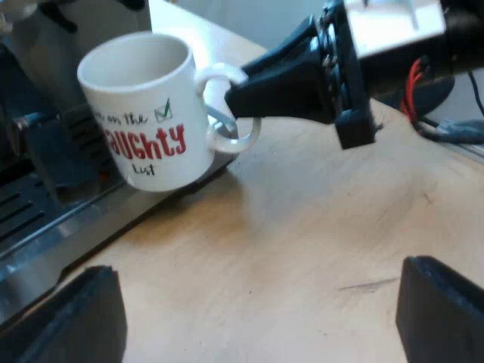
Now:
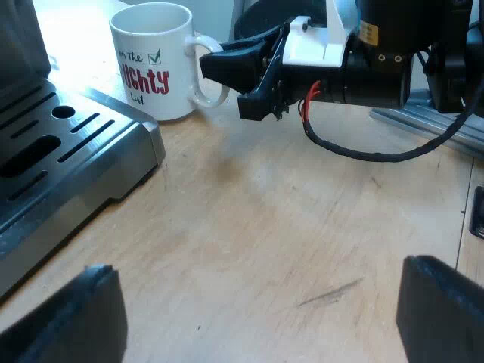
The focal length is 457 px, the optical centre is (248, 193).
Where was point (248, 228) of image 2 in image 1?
[302, 222]
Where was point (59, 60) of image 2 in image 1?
hidden
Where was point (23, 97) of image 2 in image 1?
hidden
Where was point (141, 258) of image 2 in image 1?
[210, 233]
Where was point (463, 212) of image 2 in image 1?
out of view
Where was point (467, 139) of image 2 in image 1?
out of view
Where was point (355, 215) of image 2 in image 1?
[402, 224]
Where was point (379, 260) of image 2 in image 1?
hidden
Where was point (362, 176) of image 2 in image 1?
[414, 192]
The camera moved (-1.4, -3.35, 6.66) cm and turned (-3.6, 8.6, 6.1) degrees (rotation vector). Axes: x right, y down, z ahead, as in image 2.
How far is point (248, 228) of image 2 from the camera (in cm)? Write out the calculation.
In image 1: (302, 222)
Lens distortion: small
Corrected for the turn = (302, 222) rotated by (3.6, -8.6, -6.1) degrees = (234, 191)
Shift in y = 191 - 228 = -37 px
Pixels from centre = 191 - 193 = -2 px
Depth = (focal length * move down - pixels from centre * move ahead) / shift = (457 * (-3.35) - (-2) * 6.66) / (-37) = (-1530.95 - (-13.32)) / (-37) = -1517.63 / (-37) = 41.0 cm
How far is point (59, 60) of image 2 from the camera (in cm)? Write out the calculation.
In image 1: hidden, so can't triangulate
Depth ~ 54.7 cm
